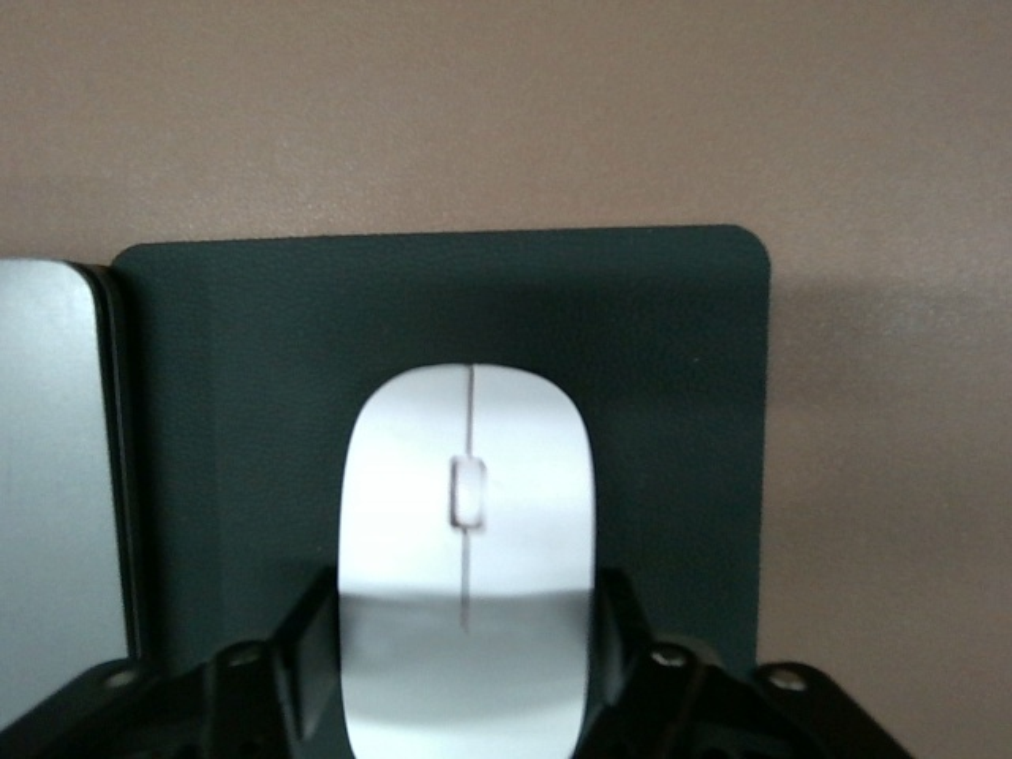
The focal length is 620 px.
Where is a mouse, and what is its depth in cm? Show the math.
Position in the image: (465, 530)
Endpoints: (337, 561), (593, 561)
Apparent span = 593 - 337 = 256 px
Real span ≈ 5.8 cm
Depth = focal length × real span / apparent span = 620 × 5.8 / 256 = 14.0 cm
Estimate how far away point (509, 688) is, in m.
0.14
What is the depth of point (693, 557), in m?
0.16
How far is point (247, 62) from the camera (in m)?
0.14
